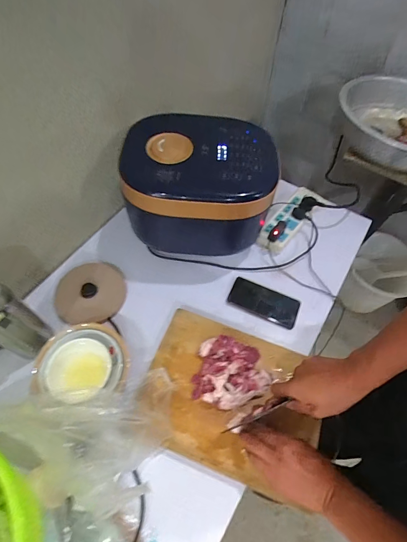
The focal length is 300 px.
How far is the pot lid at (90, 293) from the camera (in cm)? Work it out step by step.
Edges: (54, 292), (127, 292)
True size ≈ 16.7 cm
Size in pixels = 127 - 54 = 73 px
Distance from the camera = focal length × true size / size in pixels = 300 × 16.7 / 73 = 68.6 cm
